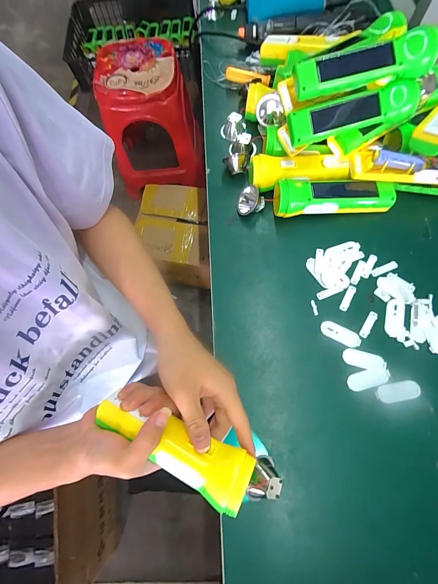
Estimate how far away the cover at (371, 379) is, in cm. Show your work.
Edges: (347, 384), (389, 373)
Actual size ≈ 5.3 cm
Apparent size = sqrt((389 - 347)^2 + (384 - 373)^2) = 43 px
Focal length ≈ 270 px
Distance from the camera = focal length * actual size / apparent size = 270 * 5.3 / 43 = 33.3 cm
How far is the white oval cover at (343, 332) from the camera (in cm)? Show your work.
Edges: (320, 324), (360, 344)
Actual size ≈ 5.7 cm
Apparent size = sqrt((360 - 320)^2 + (344 - 324)^2) = 45 px
Distance from the camera = focal length * actual size / apparent size = 270 * 5.7 / 45 = 34.2 cm
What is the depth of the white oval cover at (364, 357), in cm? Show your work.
Edges: (342, 354), (386, 367)
Actual size ≈ 5.7 cm
Apparent size = sqrt((386 - 342)^2 + (367 - 354)^2) = 46 px
Distance from the camera = focal length * actual size / apparent size = 270 * 5.7 / 46 = 33.5 cm
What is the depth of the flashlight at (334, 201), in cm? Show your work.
Edges: (273, 198), (396, 198)
Actual size ≈ 17.6 cm
Apparent size = 396 - 273 = 123 px
Distance from the camera = focal length * actual size / apparent size = 270 * 17.6 / 123 = 38.6 cm
